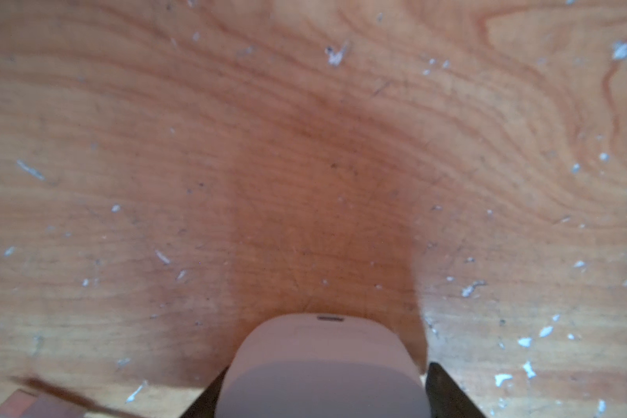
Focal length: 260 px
To aim straight at the loose plug located at <39, 409>, how far up or down in the gripper frame should the gripper travel?
0.3 cm down
how far left-right is the loose plug located at <39, 409> relative to the hand
A) 9.7 cm to the left
B) 9.7 cm to the right
A
